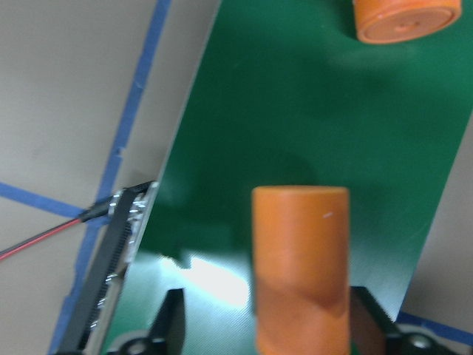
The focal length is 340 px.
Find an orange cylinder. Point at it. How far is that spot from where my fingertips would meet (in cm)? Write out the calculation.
Where the fingertips would meet: pixel (265, 301), depth ≈ 16.0 cm
Orange cylinder: pixel (299, 221), depth ≈ 15.1 cm
Ahead = object depth − fingertip depth = 15.1 − 16.0 = -0.9 cm
Right of the fingertips ≈ 1.4 cm
Down from the fingertips ≈ -3.9 cm
Straight-line distance = √(ahead² + right² + down²) = √((-0.9)² + 1.4² + (-3.9)²) = 4.2 cm
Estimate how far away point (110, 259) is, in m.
0.203
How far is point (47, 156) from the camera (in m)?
0.253
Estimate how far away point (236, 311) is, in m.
0.188
